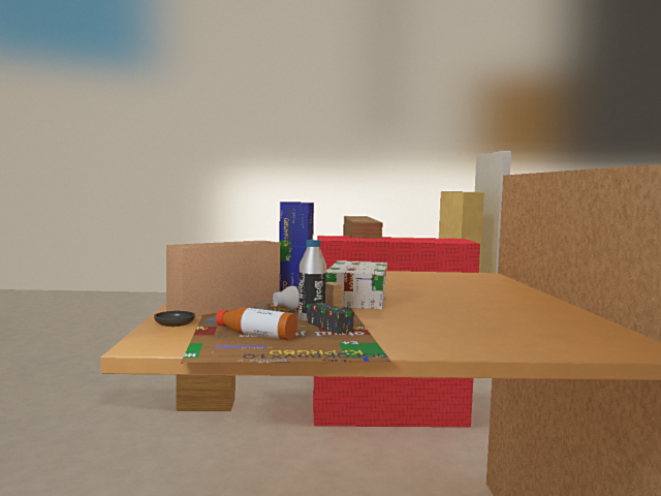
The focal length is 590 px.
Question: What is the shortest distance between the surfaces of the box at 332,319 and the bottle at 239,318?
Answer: 3.1 in.

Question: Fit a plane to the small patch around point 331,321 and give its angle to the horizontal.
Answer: 90 degrees.

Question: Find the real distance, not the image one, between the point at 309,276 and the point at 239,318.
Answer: 7.6 in.

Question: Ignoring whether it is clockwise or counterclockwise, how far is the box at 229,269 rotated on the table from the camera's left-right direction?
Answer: 45 degrees.

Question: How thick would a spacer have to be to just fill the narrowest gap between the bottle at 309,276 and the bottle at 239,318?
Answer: 5.0 in.

